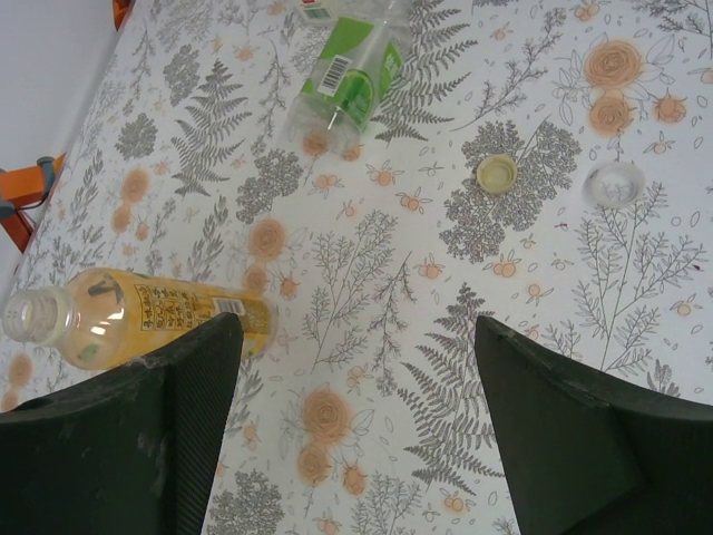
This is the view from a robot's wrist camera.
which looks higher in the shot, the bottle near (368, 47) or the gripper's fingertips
the bottle near (368, 47)
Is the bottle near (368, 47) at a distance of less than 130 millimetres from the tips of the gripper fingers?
no
